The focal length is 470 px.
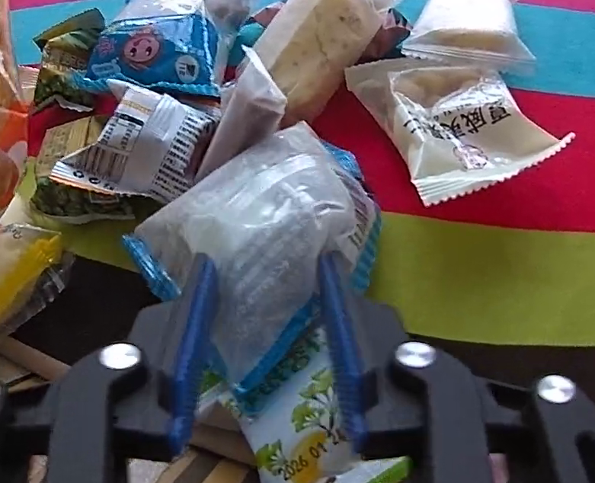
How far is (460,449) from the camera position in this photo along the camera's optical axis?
0.062 metres

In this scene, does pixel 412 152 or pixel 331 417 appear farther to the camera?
pixel 412 152

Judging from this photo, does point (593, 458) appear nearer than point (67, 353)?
Yes

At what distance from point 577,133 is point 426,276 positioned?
94 mm

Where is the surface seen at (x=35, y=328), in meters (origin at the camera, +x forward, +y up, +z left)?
(0.172, -0.041, 0.107)

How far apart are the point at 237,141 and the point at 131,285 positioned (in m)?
0.073

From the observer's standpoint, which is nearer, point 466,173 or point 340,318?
point 340,318

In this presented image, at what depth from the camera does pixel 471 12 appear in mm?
170

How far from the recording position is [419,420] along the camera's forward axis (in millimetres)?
73

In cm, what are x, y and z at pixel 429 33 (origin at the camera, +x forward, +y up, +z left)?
(16.8, 8.0, -5.4)

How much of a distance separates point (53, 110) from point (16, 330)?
0.384ft

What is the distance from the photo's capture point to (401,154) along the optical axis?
0.536 ft

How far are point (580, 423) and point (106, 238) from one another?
0.179 metres

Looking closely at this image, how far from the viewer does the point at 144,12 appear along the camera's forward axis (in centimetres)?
19.0

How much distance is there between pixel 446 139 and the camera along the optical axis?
0.512ft

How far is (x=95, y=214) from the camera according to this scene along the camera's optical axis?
185 millimetres

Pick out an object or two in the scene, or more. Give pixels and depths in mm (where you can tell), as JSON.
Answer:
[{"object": "white pastry", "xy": [264, 215], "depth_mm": 118}, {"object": "green-white pack", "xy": [316, 444], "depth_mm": 115}, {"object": "small clear pack", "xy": [468, 17]}]

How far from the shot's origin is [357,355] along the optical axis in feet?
0.280
